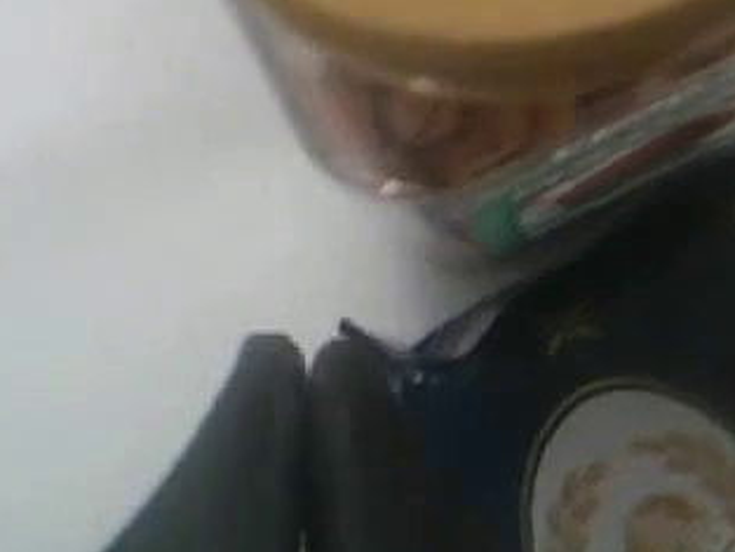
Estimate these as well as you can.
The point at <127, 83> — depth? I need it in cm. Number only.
29.2

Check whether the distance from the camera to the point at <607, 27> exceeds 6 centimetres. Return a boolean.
True

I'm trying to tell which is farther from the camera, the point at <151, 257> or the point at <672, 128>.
point at <151, 257>

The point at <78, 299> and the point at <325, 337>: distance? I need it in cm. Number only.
6.4

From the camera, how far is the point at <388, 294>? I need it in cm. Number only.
27.5

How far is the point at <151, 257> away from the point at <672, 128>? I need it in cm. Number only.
14.1

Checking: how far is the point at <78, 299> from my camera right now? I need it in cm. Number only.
28.9

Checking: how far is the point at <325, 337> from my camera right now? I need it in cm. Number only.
27.7

